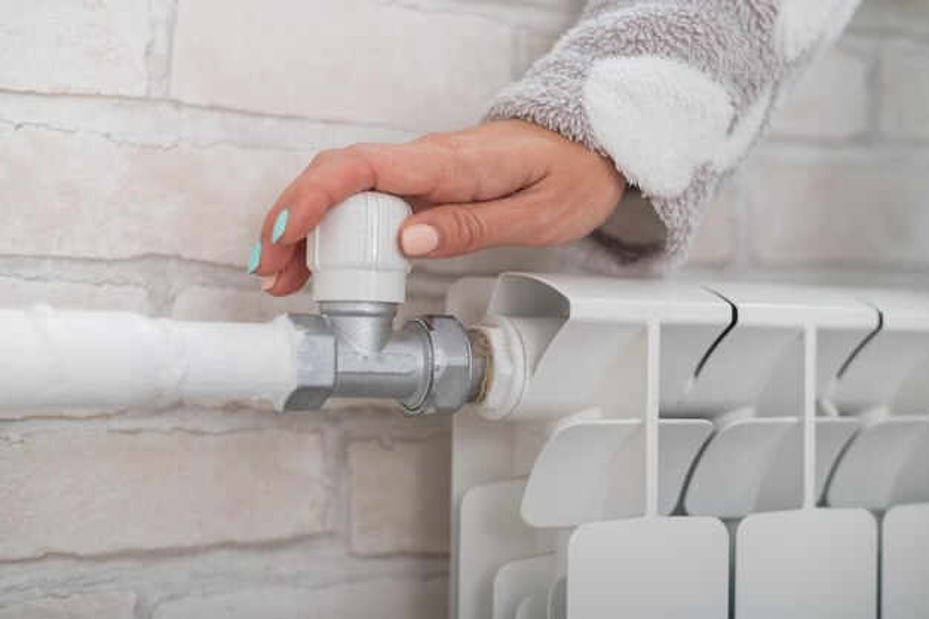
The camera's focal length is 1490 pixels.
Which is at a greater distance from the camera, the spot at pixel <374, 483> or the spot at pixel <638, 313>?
The spot at pixel <374, 483>.
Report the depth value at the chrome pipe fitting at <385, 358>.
Roughly 0.558 m.
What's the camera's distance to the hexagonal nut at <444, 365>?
Roughly 0.568 m.
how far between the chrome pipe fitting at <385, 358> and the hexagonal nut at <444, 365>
Roughly 0.024 m.
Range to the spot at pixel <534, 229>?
Roughly 0.589 m.
